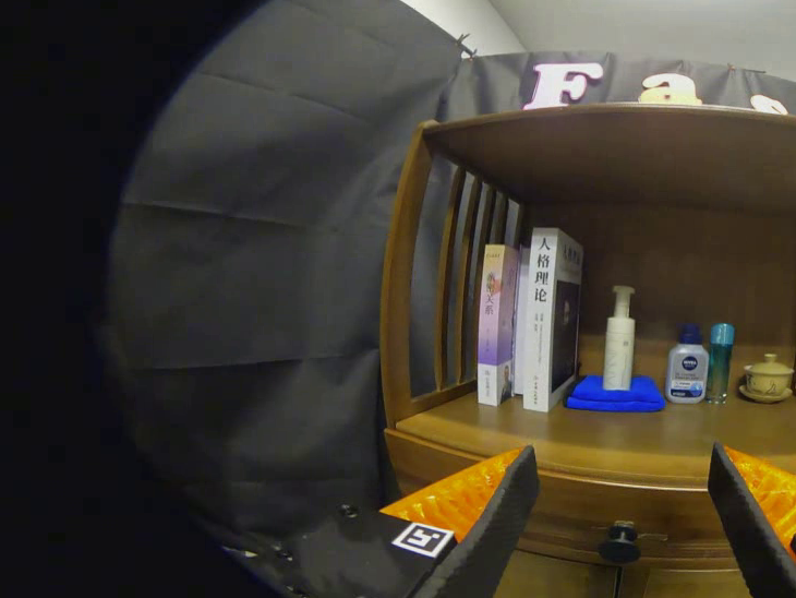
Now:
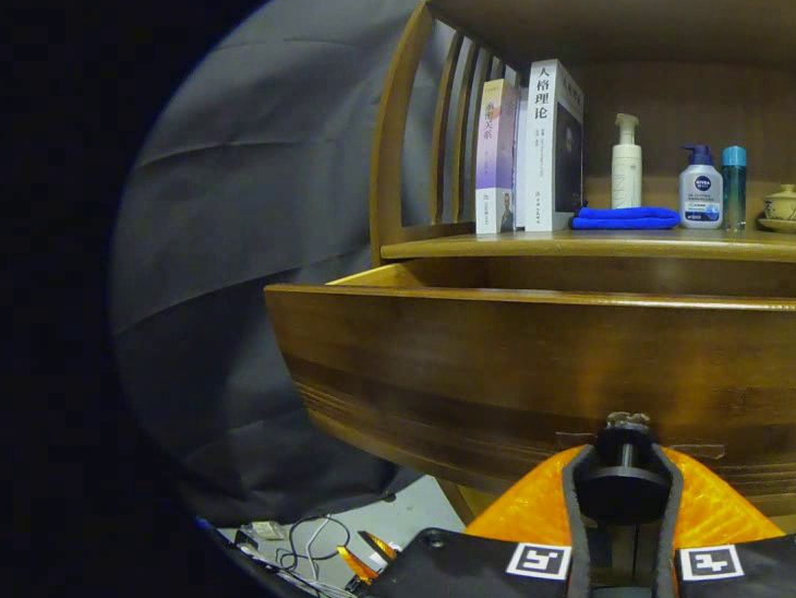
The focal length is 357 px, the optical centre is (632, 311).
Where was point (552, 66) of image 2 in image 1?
[553, 236]
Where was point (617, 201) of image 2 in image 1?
[609, 375]
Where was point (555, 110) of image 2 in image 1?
[554, 290]
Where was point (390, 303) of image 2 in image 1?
hidden
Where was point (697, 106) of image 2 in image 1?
[693, 263]
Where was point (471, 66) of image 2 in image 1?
[474, 205]
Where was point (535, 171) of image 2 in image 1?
[534, 356]
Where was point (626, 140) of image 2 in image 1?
[621, 313]
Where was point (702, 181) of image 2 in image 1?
[689, 361]
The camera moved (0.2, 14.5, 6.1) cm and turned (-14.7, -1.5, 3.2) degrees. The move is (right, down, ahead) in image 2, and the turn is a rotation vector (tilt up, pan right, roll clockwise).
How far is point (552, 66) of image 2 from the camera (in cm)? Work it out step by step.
Same point in image 1: (553, 236)
Lens distortion: too large to triangulate
Estimated depth ≈ 33.8 cm
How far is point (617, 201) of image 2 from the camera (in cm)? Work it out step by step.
Same point in image 1: (609, 375)
Lens distortion: too large to triangulate
Estimated depth ≈ 48.3 cm
